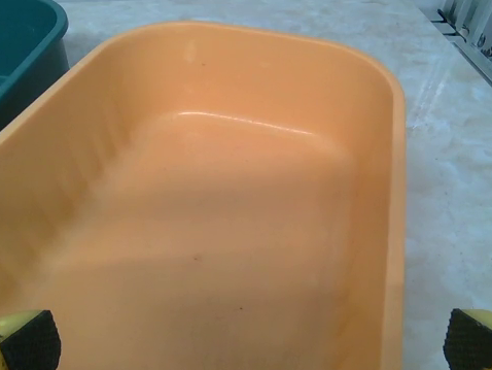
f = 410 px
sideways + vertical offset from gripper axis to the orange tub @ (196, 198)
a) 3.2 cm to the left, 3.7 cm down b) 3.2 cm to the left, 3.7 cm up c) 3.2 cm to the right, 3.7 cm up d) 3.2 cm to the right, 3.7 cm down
a
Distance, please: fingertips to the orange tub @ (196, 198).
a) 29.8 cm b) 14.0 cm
b
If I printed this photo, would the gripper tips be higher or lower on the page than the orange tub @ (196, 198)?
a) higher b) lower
b
